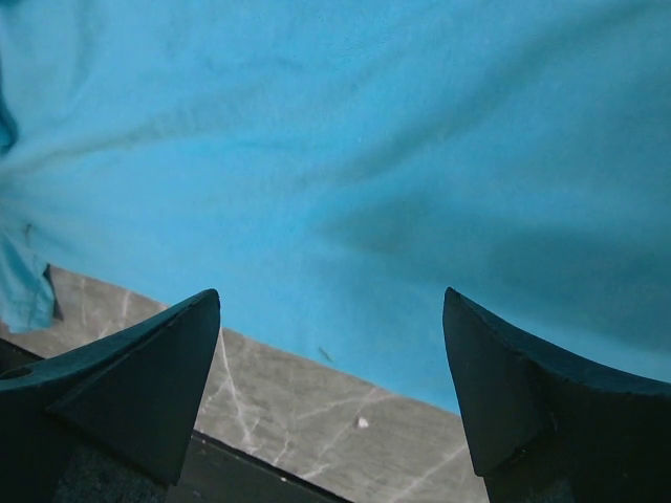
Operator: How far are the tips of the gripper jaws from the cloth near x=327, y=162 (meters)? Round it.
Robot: 0.06 meters
